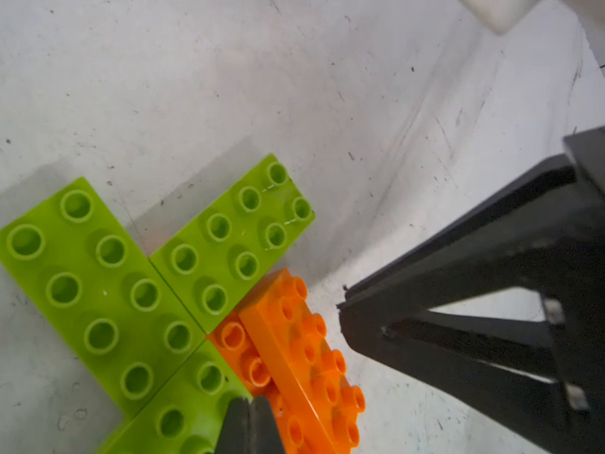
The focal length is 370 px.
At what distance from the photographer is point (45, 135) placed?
0.110m

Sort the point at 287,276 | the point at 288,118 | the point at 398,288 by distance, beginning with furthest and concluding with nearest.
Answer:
the point at 288,118 → the point at 287,276 → the point at 398,288

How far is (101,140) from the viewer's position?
0.121 metres

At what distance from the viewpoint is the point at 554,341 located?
0.100 meters

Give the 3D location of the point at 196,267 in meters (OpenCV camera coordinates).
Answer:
(-0.035, 0.012, 0.116)

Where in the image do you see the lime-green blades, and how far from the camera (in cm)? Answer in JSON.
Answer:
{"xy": [101, 295], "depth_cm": 9.7}

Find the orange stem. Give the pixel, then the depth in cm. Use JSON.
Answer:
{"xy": [308, 369], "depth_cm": 13.8}

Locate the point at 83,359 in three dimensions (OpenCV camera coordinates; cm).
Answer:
(-6.0, 3.4, 9.3)

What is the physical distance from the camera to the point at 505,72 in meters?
0.307

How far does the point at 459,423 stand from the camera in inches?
8.24

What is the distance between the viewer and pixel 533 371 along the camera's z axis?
0.438 feet

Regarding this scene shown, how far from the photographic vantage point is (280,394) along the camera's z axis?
0.132m

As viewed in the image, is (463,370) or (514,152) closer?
(463,370)

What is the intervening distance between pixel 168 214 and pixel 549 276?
112 mm

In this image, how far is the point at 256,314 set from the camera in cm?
12.6

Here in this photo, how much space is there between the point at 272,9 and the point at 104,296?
5.98 inches

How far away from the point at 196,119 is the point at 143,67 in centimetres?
2.8

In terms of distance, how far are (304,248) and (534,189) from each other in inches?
3.26
